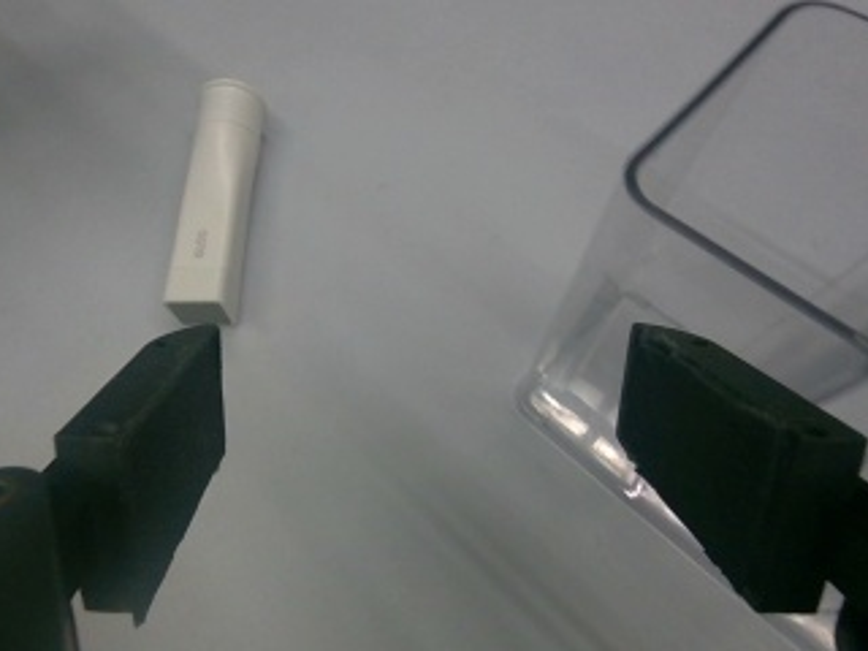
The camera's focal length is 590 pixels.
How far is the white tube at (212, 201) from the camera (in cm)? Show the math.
True span ≈ 2.1 cm
Opposite edges: (183, 197), (248, 206)
Apparent span = √((248 - 183)² + (206 - 197)²) = 66 px
Depth = focal length · true span / apparent span = 590 · 2.1 / 66 = 18.8 cm
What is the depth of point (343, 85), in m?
0.243
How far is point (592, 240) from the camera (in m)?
0.197
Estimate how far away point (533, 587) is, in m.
0.154
